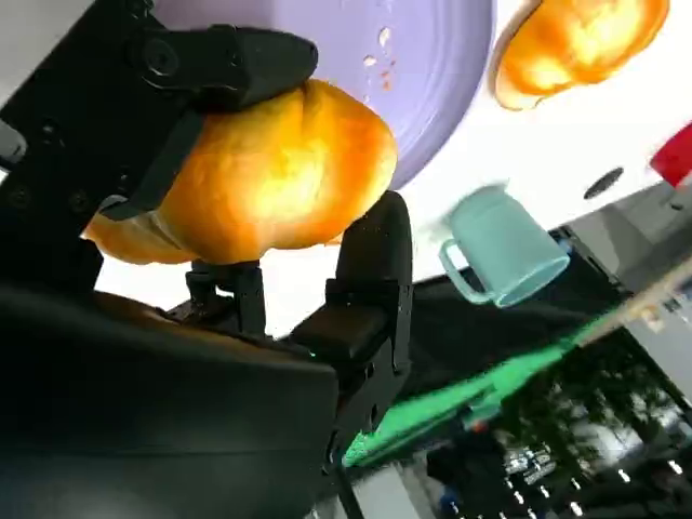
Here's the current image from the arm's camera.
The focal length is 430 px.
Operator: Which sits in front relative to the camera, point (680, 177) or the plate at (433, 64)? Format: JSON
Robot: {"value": "plate at (433, 64)"}
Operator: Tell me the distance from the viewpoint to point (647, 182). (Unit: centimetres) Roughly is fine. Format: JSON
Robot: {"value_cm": 61}
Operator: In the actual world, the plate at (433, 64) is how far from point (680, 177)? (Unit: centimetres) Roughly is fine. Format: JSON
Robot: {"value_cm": 49}
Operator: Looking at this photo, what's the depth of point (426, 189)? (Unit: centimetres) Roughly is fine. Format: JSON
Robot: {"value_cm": 35}
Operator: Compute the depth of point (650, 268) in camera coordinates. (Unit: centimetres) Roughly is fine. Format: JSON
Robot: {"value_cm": 152}
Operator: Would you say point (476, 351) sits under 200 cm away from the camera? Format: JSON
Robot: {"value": true}
